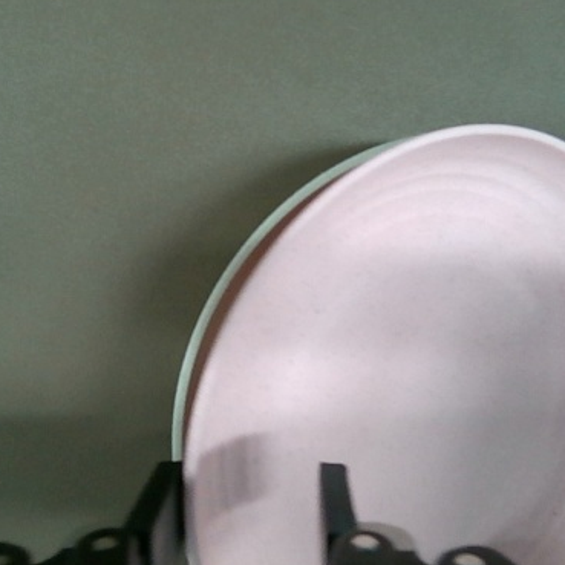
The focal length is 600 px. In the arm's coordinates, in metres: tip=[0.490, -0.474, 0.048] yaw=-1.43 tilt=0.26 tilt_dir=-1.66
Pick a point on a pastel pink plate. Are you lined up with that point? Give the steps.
Pastel pink plate: pixel (452, 320)
Going straight down, the gripper lands at: (236, 483)
Gap right in the picture ≈ 0.081 m
Gap up in the picture ≈ 0.044 m
Picture right, in the arm's axes = (cos(yaw), sin(yaw)) = (cos(-1.43), sin(-1.43)) = (0.140, -0.990)
Picture up, in the arm's axes = (-sin(yaw), cos(yaw)) = (0.990, 0.140)
Move = gap right · picture right + gap up · picture up = 0.081 · (0.140, -0.990) + 0.044 · (0.990, 0.140) = (0.055, -0.074) m
Goal = tip + move = (0.490, -0.474) + (0.055, -0.074) = (0.545, -0.548) m
Distance to move = √(0.055² + (-0.074)²) = 0.092 m
Lined up (within 0.02 m)? 0.092 ≥ 0.02, so no
